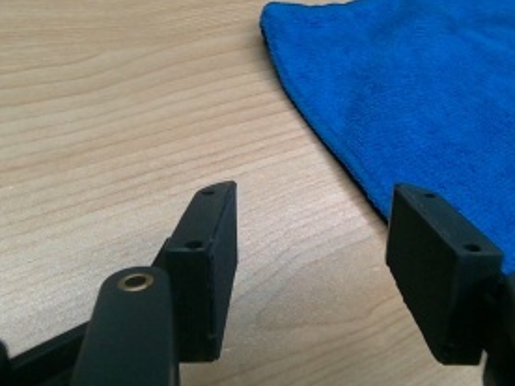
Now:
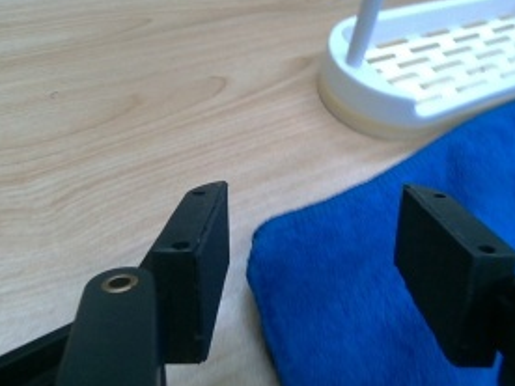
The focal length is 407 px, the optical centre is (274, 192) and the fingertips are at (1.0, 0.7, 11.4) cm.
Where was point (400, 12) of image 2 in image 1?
out of view
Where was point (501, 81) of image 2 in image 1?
out of view
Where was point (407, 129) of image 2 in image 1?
out of view
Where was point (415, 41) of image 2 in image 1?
out of view
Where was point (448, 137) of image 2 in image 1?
out of view
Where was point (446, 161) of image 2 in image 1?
[400, 0]
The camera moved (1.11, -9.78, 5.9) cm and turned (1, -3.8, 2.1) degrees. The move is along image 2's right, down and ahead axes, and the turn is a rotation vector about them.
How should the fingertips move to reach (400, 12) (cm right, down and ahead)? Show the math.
In image 1: out of view, so can't triangulate
Depth by eye ≈ 21.4 cm
Right of the camera ≈ 6.7 cm
Down from the camera ≈ -9.6 cm
Offset = (right, down, depth) - fingertips = (6.7, -9.6, 21.4) - (1.0, 0.7, 11.4) = (5.7, -10.3, 10.0) cm
Between the fingers? no
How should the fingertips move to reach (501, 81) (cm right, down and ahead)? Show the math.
In image 1: out of view, so can't triangulate
Depth by eye ≈ 20.0 cm
Right of the camera = (x - centre x) × depth / focal length = (501 - 274) × 20.0 / 407 = 11.2 cm
Down from the camera = (y - centre y) × depth / focal length = (81 - 192) × 20.0 / 407 = -5.5 cm
Offset = (right, down, depth) - fingertips = (11.2, -5.5, 20.0) - (1.0, 0.7, 11.4) = (10.2, -6.2, 8.6) cm
Between the fingers? no
